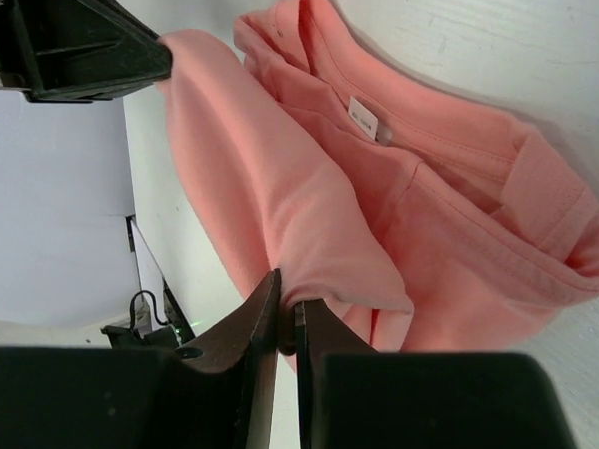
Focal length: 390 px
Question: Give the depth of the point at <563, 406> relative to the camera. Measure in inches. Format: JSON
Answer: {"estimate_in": 6.1}

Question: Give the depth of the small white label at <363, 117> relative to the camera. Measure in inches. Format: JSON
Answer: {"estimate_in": 7.9}

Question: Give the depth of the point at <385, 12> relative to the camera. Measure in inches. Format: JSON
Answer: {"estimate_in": 7.4}

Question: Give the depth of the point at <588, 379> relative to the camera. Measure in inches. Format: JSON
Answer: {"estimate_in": 5.7}

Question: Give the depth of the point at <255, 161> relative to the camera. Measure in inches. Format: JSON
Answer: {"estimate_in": 6.8}

